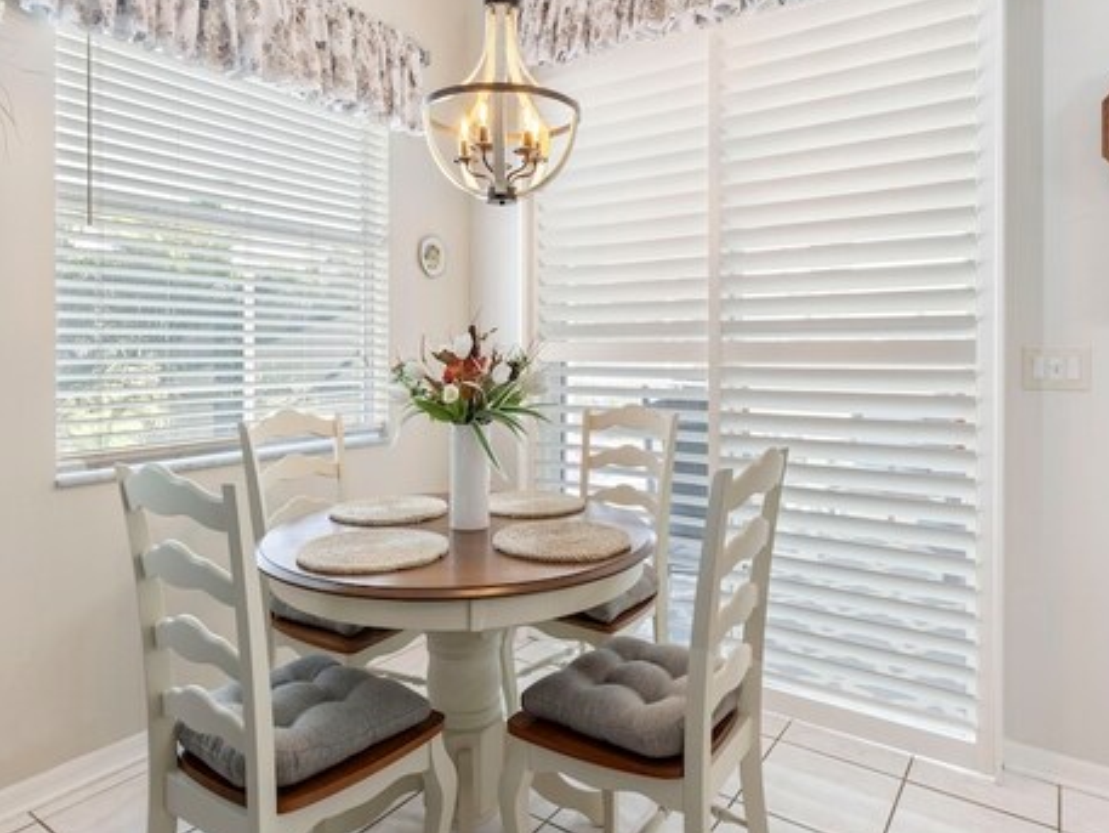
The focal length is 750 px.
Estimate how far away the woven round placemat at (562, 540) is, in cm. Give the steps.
Opposite edges: (492, 540), (631, 540)
Physical size: about 31.3 cm
Apparent size = 631 - 492 = 139 px
Depth = focal length * physical size / apparent size = 750 * 31.3 / 139 = 168.9 cm
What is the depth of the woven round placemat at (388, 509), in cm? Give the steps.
Opposite edges: (328, 515), (447, 508)
Physical size: about 31.5 cm
Apparent size = sqrt((447 - 328)^2 + (515 - 508)^2) = 119 px
Depth = focal length * physical size / apparent size = 750 * 31.5 / 119 = 198.5 cm
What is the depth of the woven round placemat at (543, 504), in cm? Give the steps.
Opposite edges: (489, 504), (585, 504)
Physical size: about 26.5 cm
Apparent size = 585 - 489 = 96 px
Depth = focal length * physical size / apparent size = 750 * 26.5 / 96 = 207.0 cm
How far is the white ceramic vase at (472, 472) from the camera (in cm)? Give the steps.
Opposite edges: (470, 424), (470, 531)
Physical size: about 26.4 cm
Apparent size = 531 - 424 = 107 px
Depth = focal length * physical size / apparent size = 750 * 26.4 / 107 = 185.0 cm
